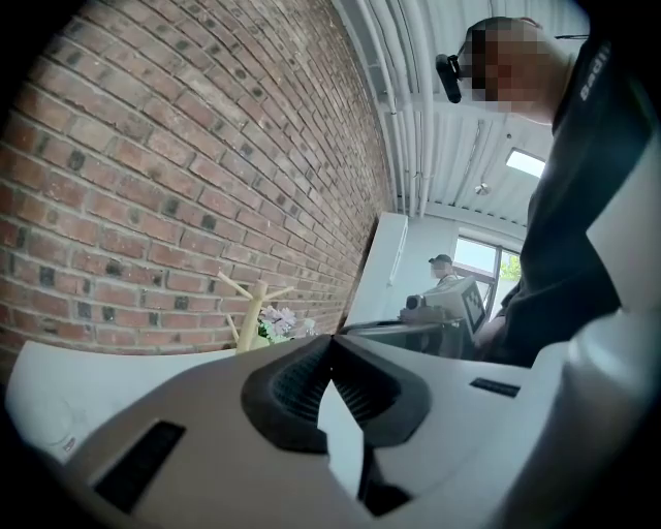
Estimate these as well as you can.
### Camera distance of point (401, 268)?
A. 2.4 metres
B. 1.6 metres
A

### Which one is deeper in the image, point (425, 231) or point (468, 178)?
A. point (425, 231)
B. point (468, 178)
A

### What is the distance between the camera and point (463, 159)?
A. 1.4 metres
B. 1.0 metres
A

### Looking at this photo, what's the depth of point (342, 297)?
A. 1.4 metres
B. 2.9 metres
A

